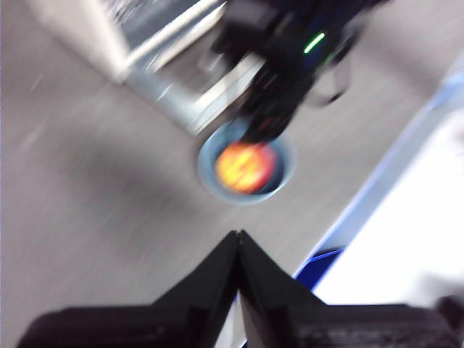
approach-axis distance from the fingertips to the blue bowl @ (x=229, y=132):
34.3 cm
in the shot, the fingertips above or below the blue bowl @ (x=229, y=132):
below
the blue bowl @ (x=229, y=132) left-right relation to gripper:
left
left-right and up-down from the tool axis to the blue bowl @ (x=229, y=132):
1.1 cm to the left / 3.5 cm down
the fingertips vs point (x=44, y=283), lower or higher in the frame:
higher
